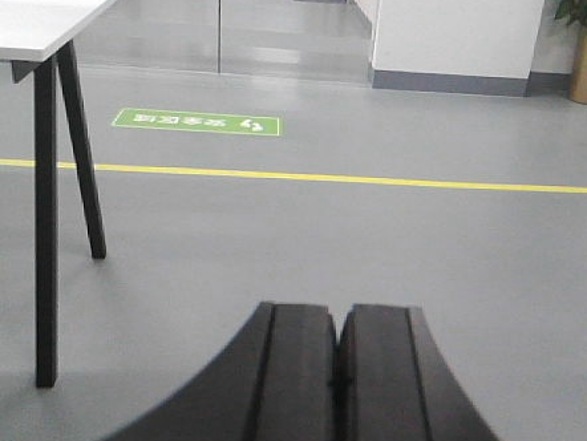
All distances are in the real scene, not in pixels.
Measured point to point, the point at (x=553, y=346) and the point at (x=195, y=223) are 1.15 m apart.
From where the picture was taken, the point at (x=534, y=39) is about 3.77 m away.
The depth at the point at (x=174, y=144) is 2.81 m.
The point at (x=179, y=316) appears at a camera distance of 1.69 m.
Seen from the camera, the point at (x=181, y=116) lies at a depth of 3.17 m.
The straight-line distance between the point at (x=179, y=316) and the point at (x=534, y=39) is 2.98 m.
